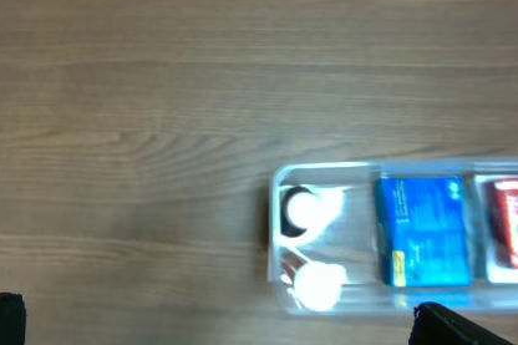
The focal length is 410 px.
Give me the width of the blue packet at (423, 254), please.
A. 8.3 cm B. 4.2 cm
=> A
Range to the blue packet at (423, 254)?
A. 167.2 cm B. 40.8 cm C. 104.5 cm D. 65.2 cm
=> B
